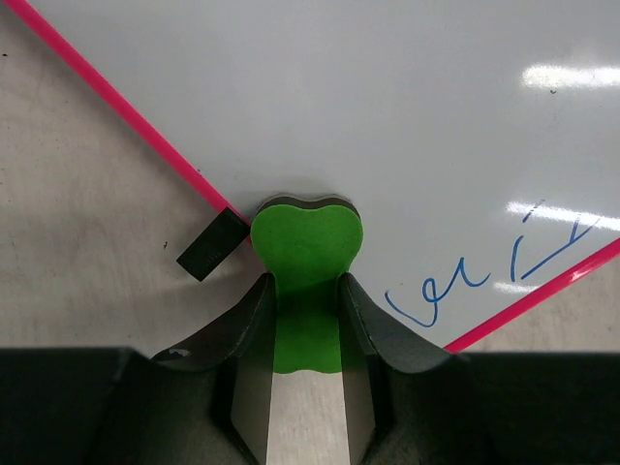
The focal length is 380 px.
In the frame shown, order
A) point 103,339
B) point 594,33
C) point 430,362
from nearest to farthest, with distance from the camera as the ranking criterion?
1. point 430,362
2. point 594,33
3. point 103,339

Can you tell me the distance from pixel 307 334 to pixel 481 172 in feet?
0.28

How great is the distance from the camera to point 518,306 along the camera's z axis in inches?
5.91

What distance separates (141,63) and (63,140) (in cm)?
5.1

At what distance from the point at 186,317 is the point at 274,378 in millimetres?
49

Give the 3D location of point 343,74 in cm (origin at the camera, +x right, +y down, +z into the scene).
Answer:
(1.1, -5.6, 12.9)

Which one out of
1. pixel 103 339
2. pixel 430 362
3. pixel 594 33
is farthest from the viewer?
pixel 103 339

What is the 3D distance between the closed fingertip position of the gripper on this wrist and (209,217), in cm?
5.6

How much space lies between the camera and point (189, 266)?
0.483 ft

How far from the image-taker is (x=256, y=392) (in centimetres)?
8.8

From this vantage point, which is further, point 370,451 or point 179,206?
point 179,206

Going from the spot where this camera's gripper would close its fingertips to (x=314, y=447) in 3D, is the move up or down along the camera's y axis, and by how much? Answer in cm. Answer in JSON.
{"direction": "down", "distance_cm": 8.0}

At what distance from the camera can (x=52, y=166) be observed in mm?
150

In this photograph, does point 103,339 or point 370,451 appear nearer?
point 370,451

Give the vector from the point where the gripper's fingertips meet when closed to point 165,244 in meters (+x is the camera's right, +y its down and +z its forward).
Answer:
(-0.061, -0.015, 0.013)

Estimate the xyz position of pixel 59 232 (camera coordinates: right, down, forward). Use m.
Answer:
(-0.100, -0.003, 0.148)

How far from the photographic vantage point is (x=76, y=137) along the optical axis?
0.507ft

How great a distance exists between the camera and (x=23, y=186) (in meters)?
0.15

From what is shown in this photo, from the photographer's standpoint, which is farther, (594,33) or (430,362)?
(594,33)

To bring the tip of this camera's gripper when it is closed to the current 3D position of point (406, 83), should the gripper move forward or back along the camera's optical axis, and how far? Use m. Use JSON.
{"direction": "back", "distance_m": 0.021}

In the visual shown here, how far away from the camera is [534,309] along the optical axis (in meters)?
0.24

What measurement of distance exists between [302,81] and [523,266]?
0.11m

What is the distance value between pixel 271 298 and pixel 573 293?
231 mm

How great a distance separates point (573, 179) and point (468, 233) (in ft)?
0.13

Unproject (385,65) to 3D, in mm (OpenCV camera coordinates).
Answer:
(24, -58, 127)

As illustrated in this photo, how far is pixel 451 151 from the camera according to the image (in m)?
0.14

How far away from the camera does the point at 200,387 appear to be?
0.05m
